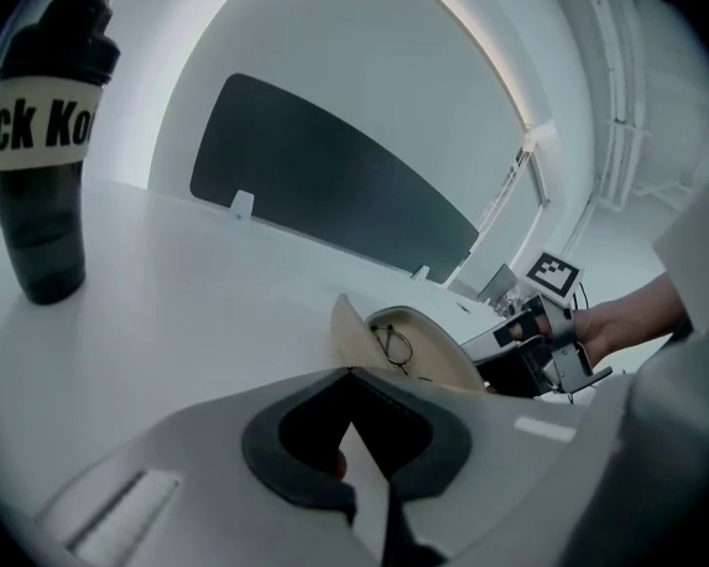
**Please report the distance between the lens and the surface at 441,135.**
Roughly 52 cm.

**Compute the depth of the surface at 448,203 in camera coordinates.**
Roughly 47 cm.

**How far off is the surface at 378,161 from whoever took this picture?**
Roughly 35 cm.

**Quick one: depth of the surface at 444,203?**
Roughly 47 cm.

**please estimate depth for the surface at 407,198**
Roughly 42 cm.

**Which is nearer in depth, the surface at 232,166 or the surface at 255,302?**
The surface at 255,302.

